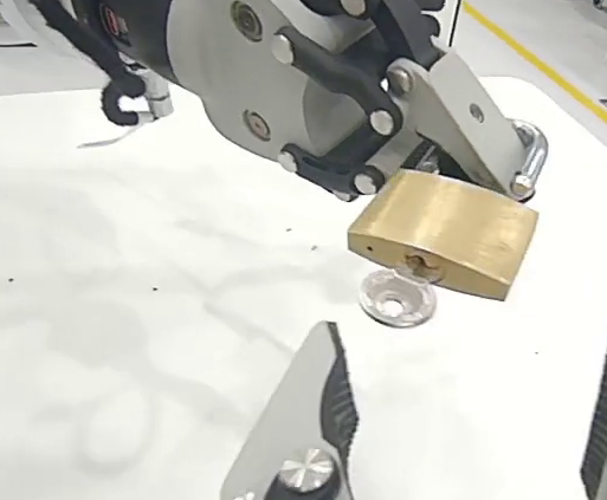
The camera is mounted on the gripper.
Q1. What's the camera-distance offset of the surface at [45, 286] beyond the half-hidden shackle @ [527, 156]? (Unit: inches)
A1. 6.8

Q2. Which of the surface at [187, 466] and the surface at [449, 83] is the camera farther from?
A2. surface at [187, 466]

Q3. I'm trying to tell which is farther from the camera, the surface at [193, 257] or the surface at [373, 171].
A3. surface at [193, 257]

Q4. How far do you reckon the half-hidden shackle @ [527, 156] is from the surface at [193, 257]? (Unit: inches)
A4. 9.6

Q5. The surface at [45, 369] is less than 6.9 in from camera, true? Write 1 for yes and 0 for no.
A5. 0

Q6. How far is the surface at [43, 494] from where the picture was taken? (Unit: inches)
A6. 10.3

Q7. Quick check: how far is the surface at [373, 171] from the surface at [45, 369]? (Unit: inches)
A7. 8.3

